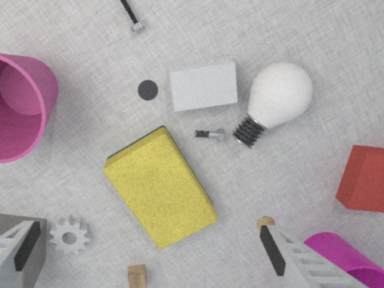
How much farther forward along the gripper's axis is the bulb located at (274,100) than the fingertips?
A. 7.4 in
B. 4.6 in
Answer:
A
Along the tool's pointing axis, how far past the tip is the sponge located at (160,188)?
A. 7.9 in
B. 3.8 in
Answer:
A
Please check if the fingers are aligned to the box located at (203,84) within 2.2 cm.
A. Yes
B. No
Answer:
B
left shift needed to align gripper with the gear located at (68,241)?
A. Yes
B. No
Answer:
A
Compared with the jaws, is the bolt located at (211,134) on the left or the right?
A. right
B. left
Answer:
A
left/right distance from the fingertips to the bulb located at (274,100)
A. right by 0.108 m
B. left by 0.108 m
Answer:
A
